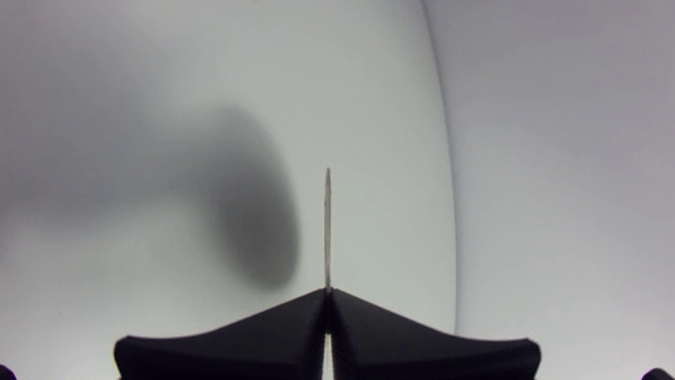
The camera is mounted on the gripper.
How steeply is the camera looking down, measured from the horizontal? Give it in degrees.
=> 34°.
